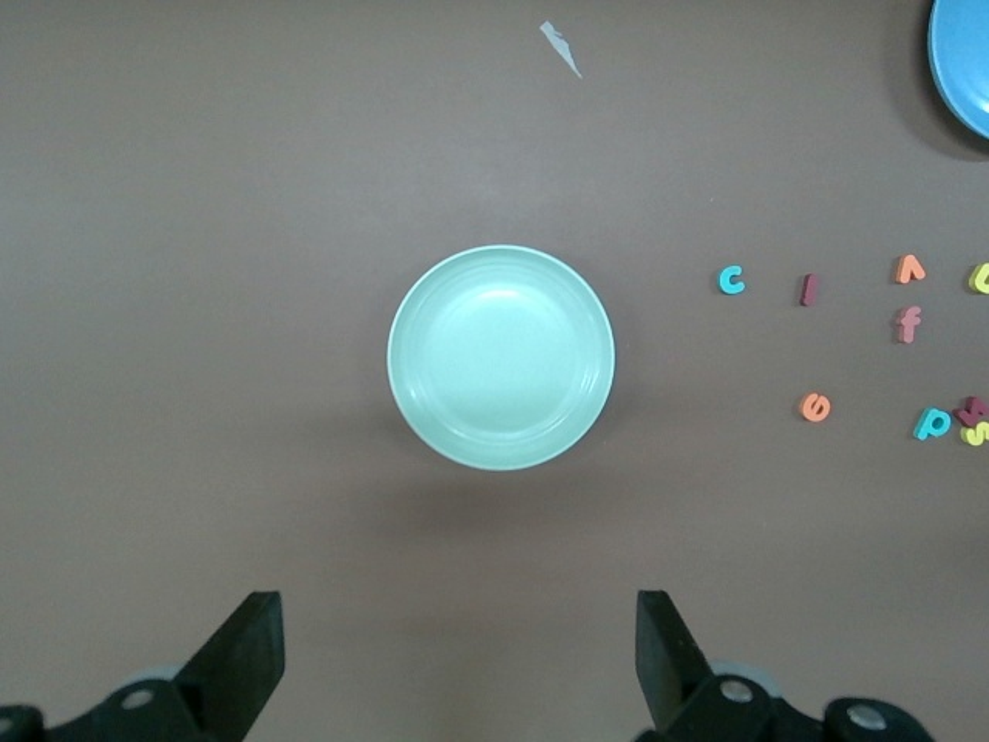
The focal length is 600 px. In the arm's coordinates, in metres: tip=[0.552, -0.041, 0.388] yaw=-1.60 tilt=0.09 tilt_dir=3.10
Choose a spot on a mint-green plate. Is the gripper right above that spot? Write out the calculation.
Mint-green plate: pixel (499, 343)
Where the gripper would land: (488, 370)
Error right in the image ≈ 0.010 m
Error up in the image ≈ 0.024 m
Image right, in the arm's axes = (cos(yaw), sin(yaw)) = (cos(-1.60), sin(-1.60)) = (-0.029, -1.000)
Image up, in the arm's axes = (-sin(yaw), cos(yaw)) = (1.000, -0.029)
Move = error right × image right + error up × image up = 0.010 × (-0.029, -1.000) + 0.024 × (1.000, -0.029) = (0.024, -0.011) m
Goal = tip + move = (0.552, -0.041) + (0.024, -0.011) = (0.576, -0.052) m
Distance to move = √(0.024² + (-0.011)²) = 0.026 m
Lined up (within 0.02 m)? 0.026 ≥ 0.02, so no
